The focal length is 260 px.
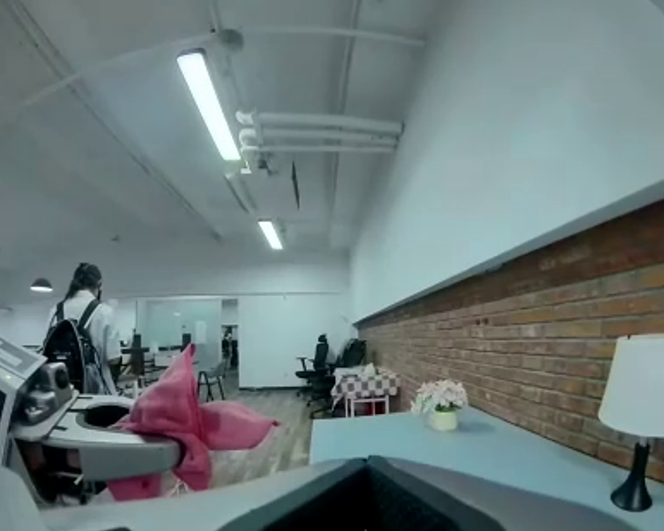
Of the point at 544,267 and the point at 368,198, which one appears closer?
the point at 544,267

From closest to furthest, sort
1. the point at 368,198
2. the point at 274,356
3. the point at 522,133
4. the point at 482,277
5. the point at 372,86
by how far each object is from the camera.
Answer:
the point at 522,133, the point at 482,277, the point at 372,86, the point at 368,198, the point at 274,356

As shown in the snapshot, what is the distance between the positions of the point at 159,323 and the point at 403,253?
4.93m

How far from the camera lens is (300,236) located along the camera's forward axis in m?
4.83

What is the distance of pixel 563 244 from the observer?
63.2 centimetres

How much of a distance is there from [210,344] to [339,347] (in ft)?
8.03

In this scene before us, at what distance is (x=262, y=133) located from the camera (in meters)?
1.92

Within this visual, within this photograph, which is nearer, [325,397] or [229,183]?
[229,183]

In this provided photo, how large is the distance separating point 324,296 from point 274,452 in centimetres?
311.5

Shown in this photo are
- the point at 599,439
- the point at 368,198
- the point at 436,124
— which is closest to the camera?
the point at 599,439

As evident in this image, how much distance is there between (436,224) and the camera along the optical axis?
130.9 centimetres

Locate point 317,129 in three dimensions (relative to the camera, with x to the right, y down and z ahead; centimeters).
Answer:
(-12.8, -104.5, 197.6)

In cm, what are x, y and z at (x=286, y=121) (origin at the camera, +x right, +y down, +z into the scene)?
(-33.5, -102.8, 181.3)

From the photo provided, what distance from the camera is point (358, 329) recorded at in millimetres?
4471

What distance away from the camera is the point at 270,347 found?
458.8cm

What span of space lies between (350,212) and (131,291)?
4418 mm

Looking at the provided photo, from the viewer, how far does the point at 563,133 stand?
0.52m

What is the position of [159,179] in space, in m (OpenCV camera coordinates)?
(-2.178, -1.153, 3.091)

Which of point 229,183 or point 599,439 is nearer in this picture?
point 599,439

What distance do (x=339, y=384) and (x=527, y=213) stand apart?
6.341ft

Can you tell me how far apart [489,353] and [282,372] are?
4.18m

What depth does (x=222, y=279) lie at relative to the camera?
482.4 cm

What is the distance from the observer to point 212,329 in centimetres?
467.8
